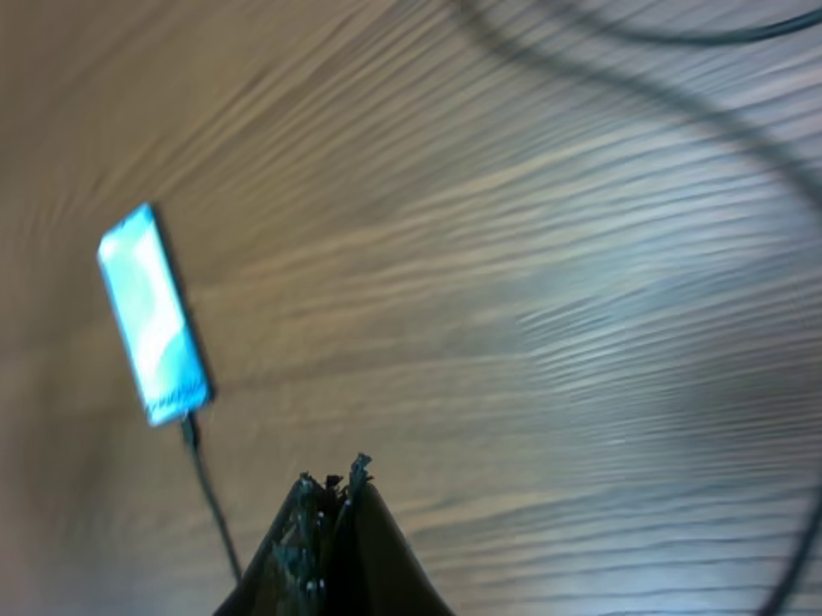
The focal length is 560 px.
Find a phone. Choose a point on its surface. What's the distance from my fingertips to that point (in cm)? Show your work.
Where the fingertips would meet: pixel (345, 509), depth ~ 9.5 cm
Phone: pixel (132, 255), depth ~ 43.1 cm
Forward = object depth - fingertip depth = 43.1 - 9.5 = 33.6 cm
Right of the fingertips ~ -16.6 cm
Down from the fingertips ~ -7.4 cm
Straight-line distance = sqrt(forward**2 + right**2 + down**2) = sqrt(33.6**2 + (-16.6)**2 + (-7.4)**2) = 38.2 cm
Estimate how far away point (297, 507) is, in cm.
7.9
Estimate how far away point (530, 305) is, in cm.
27.8
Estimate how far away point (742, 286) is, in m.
0.23
